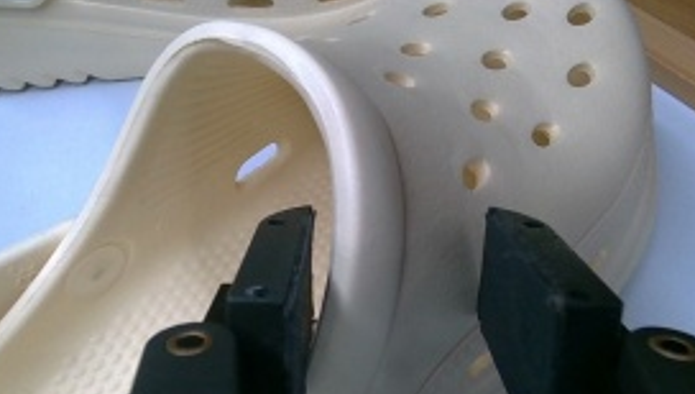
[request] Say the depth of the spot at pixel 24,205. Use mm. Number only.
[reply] 224
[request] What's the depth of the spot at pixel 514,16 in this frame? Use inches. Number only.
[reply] 6.1
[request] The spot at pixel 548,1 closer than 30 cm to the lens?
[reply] yep
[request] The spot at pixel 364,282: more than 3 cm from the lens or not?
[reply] yep
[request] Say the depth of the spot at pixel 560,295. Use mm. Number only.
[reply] 69
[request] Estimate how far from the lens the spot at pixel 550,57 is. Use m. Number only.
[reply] 0.141
